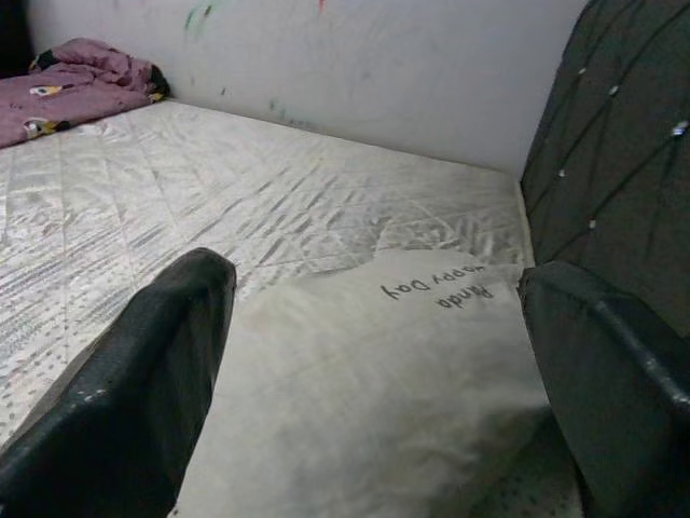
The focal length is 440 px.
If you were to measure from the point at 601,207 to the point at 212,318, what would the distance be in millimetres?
684

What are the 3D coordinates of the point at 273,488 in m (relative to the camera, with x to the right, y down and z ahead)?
(-0.050, 0.159, 0.299)

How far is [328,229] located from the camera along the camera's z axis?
0.919 meters

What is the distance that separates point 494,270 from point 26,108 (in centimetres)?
135.9

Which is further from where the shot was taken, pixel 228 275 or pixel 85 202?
pixel 85 202

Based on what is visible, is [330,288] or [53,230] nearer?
[330,288]

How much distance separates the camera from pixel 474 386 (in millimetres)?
410

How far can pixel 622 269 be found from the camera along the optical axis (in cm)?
52.4

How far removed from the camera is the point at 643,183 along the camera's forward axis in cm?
53.1

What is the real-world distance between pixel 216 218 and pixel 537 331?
2.832 feet

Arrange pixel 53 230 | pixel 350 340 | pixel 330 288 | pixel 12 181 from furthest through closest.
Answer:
1. pixel 12 181
2. pixel 53 230
3. pixel 330 288
4. pixel 350 340

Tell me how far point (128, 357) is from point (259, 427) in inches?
11.62

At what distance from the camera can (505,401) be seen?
41.9 cm

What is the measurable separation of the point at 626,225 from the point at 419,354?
13.23 inches

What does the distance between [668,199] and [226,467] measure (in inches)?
19.63

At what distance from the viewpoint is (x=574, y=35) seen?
1.090 m

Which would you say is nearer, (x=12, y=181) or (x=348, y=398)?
(x=348, y=398)

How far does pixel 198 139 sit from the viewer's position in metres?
1.269

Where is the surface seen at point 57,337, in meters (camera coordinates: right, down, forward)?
(-0.387, 0.110, 0.585)

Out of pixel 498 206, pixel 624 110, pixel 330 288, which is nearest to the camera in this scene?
pixel 330 288

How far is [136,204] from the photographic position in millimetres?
904

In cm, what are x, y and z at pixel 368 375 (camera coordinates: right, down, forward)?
(1.9, 10.4, 38.2)

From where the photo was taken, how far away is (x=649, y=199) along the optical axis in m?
0.503
